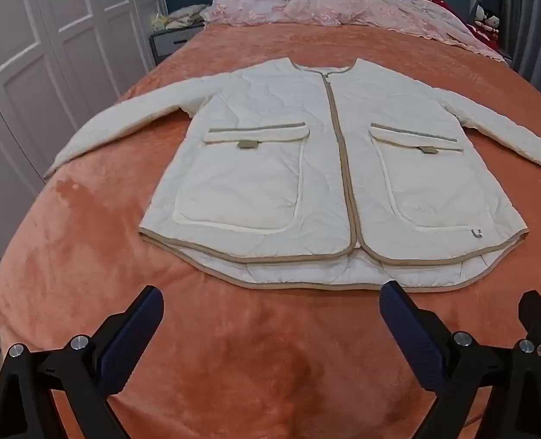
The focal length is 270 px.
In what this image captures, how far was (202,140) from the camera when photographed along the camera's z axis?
37.3cm

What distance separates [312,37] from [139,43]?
1238 mm

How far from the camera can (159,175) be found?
0.360m

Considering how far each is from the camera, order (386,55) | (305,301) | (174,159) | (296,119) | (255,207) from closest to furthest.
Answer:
(305,301)
(255,207)
(174,159)
(296,119)
(386,55)

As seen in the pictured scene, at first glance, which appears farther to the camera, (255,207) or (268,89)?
(268,89)

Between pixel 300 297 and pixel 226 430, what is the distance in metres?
0.140

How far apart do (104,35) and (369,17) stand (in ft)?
4.704

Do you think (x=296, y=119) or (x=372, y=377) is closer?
(x=372, y=377)

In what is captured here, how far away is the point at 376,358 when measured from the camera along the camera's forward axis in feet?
0.644

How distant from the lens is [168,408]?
0.178 metres

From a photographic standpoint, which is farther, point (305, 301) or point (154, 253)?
point (154, 253)

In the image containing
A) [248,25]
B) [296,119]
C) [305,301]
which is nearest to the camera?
[305,301]

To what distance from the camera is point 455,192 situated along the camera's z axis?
10.61 inches

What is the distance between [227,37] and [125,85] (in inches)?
31.85

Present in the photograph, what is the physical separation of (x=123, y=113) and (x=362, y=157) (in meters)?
0.475

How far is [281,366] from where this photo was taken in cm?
20.0

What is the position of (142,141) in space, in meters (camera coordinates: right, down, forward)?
(-0.232, -0.139, 0.428)

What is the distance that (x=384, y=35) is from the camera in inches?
35.33

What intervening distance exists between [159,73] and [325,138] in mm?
644

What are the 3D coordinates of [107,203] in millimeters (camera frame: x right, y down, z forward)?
(-244, -22, 343)

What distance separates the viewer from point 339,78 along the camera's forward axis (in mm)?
505

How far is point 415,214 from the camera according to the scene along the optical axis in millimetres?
257

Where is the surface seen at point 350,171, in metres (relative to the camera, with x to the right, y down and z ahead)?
(0.098, -0.058, 0.312)
